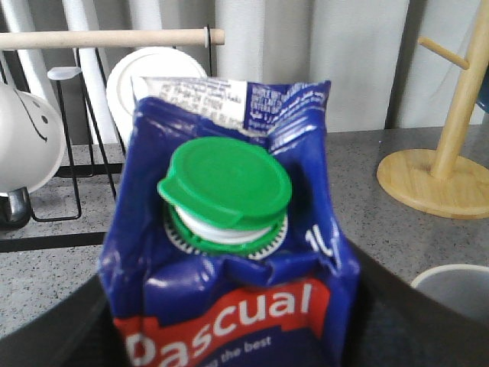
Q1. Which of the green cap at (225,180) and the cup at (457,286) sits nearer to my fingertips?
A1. the green cap

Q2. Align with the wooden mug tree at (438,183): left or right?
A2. right

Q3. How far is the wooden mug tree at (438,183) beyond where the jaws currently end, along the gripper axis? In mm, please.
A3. approx. 286 mm

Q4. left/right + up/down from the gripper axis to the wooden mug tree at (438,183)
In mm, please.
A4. 218 mm to the right, then 90 mm down

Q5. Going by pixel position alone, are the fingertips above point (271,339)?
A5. yes

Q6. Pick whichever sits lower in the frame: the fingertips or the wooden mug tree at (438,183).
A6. the fingertips

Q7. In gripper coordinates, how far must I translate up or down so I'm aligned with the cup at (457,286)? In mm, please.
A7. 60 mm down

